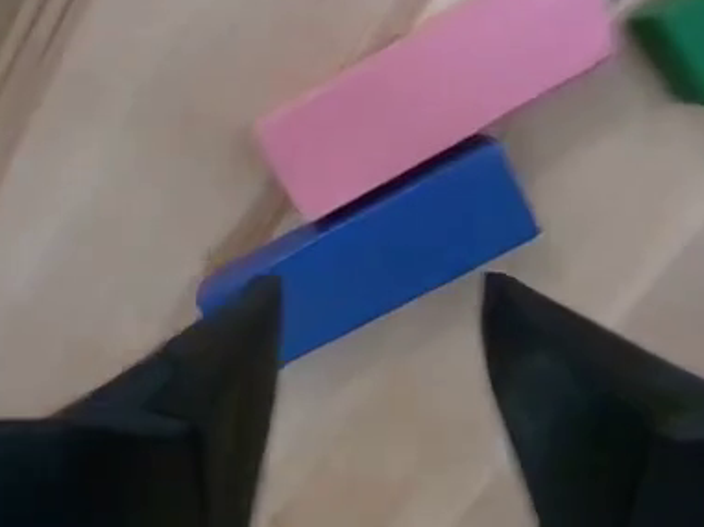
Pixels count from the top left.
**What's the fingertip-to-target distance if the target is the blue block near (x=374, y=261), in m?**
~0.020 metres

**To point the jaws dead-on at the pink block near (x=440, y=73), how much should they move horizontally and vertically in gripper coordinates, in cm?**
right 1.2 centimetres / up 3.8 centimetres

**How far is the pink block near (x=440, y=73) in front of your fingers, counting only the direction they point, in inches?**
~1.0 inches

